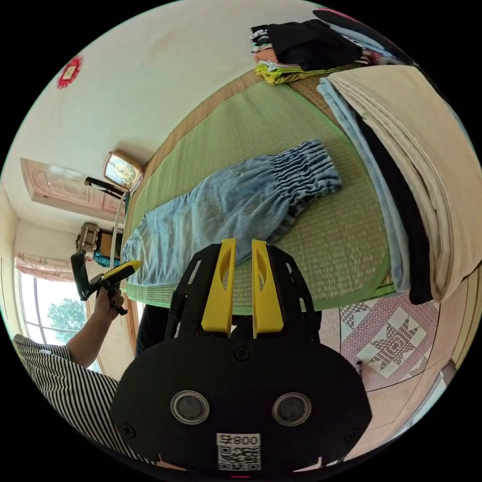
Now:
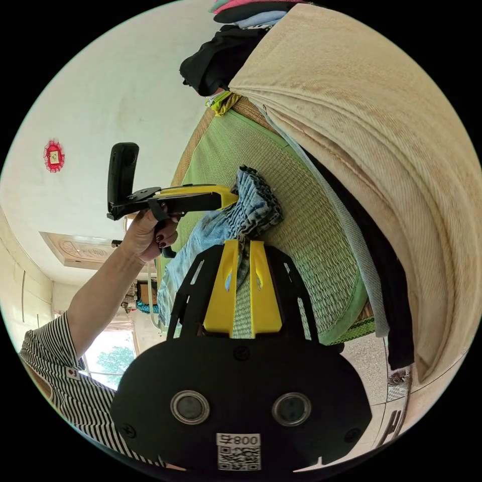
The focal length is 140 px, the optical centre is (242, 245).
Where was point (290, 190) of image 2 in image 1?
[347, 177]
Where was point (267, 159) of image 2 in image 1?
[328, 144]
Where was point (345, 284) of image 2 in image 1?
[376, 258]
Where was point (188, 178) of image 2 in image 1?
[204, 127]
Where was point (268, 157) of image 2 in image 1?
[329, 142]
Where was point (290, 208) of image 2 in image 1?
[345, 190]
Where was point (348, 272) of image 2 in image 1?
[379, 250]
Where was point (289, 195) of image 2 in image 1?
[346, 180]
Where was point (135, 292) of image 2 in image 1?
[95, 241]
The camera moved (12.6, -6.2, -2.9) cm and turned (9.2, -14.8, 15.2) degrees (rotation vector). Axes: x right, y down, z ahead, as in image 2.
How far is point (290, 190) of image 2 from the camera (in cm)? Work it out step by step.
Match in image 1: (347, 177)
Lens distortion: too large to triangulate
Depth ≈ 19.2 cm
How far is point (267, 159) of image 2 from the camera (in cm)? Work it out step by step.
Match in image 1: (328, 144)
Lens distortion: too large to triangulate
Depth ≈ 23.0 cm
